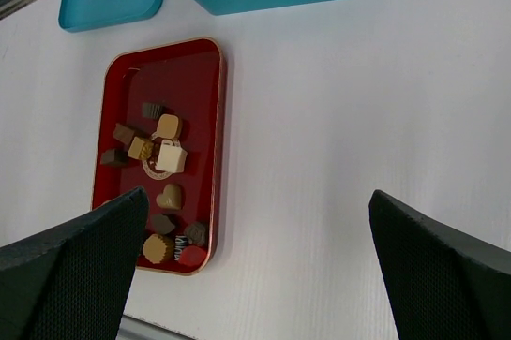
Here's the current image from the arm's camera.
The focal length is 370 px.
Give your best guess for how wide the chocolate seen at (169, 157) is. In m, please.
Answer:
0.029 meters
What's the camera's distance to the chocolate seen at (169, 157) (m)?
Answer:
0.374 meters
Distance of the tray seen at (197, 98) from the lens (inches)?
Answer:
15.4 inches
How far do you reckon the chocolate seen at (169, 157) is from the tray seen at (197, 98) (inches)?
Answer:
2.8 inches
